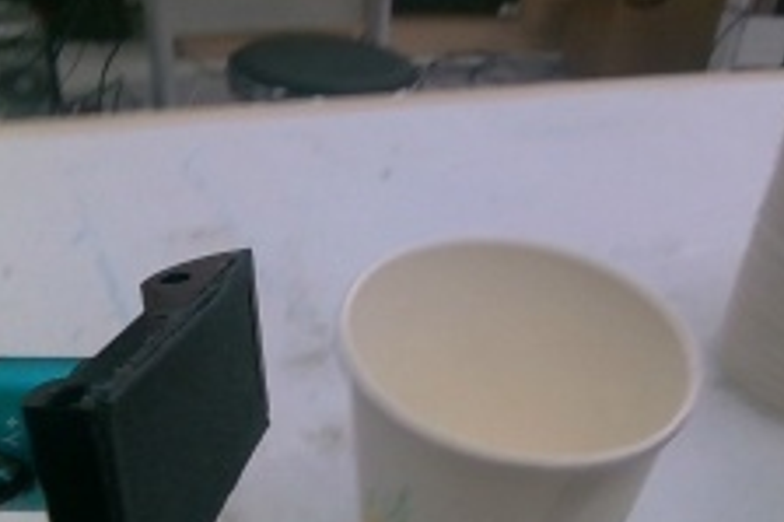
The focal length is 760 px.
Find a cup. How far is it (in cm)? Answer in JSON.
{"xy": [523, 366], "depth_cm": 17.1}
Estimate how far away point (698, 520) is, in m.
0.222
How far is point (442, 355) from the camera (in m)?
0.167
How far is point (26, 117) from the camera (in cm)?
147.4
